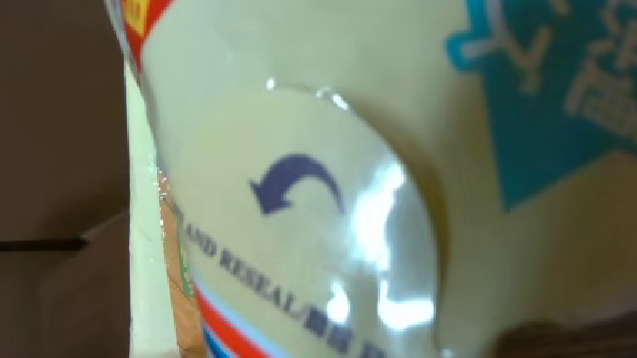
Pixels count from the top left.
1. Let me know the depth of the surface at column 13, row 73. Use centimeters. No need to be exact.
Roughly 27 centimeters
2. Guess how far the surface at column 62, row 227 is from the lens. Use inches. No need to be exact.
Roughly 22 inches
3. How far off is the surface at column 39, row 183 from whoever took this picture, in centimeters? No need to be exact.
Roughly 42 centimeters
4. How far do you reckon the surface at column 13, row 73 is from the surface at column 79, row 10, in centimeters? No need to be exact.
Roughly 7 centimeters
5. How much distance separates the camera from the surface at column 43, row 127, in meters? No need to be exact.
Roughly 0.33 meters
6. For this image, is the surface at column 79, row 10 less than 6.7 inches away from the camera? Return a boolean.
False
